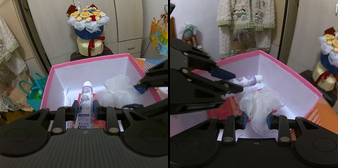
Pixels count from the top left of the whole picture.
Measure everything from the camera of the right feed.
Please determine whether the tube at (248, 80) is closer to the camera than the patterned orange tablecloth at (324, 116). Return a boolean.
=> true
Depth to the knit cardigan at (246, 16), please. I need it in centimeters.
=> 68.0 cm
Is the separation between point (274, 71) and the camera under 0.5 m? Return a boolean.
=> true
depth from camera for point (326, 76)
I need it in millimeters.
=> 461 mm
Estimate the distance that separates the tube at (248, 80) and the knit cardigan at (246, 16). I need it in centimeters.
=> 75.8 cm
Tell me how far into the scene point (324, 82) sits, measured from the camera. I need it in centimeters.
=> 48.6 cm
